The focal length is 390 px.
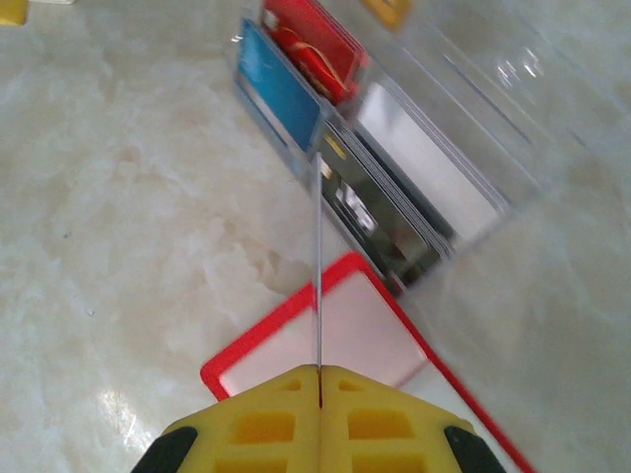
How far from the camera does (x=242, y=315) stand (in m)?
0.233

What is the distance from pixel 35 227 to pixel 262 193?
0.159 meters

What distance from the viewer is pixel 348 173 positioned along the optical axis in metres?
0.209

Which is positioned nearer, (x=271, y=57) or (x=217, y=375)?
(x=217, y=375)

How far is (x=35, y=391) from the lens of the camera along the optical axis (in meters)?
0.230

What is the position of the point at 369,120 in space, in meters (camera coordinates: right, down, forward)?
(0.028, -0.062, 0.200)

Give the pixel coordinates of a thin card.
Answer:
[317, 266]

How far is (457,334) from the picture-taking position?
219 mm

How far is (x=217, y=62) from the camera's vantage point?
0.953 feet

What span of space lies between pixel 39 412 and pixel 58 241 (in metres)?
0.106

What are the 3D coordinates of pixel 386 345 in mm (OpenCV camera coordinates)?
(39, 57, 210)

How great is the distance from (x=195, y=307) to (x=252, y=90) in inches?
5.74

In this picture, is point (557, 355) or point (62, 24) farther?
point (62, 24)

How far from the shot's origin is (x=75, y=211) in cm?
26.4

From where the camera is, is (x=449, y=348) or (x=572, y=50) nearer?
(x=449, y=348)

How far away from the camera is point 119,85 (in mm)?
292

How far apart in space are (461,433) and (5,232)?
1.028 feet

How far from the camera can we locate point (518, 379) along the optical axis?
20.9 cm
